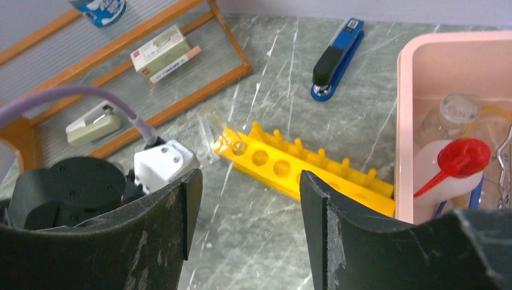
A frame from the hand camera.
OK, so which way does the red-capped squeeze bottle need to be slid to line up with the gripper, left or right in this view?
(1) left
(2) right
1
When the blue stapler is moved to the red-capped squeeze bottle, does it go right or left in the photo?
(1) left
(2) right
2
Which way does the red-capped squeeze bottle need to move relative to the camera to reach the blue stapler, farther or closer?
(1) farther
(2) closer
1
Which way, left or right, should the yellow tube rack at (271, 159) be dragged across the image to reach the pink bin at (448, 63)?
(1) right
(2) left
1
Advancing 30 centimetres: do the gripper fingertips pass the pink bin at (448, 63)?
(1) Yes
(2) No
1
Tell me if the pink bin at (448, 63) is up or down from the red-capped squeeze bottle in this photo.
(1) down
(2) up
2
